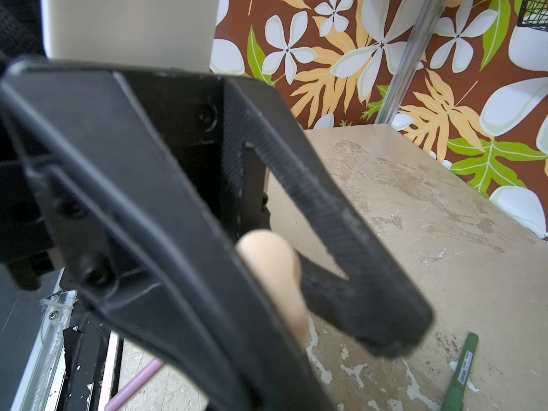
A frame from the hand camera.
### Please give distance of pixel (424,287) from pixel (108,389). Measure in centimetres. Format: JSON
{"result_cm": 41.8}

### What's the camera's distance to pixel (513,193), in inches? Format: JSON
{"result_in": 20.5}

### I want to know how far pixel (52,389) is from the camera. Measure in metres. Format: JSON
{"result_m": 0.222}

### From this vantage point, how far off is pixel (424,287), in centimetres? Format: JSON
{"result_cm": 35.8}

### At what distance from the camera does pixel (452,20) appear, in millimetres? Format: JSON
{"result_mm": 584}

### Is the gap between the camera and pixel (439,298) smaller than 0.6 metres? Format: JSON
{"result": true}

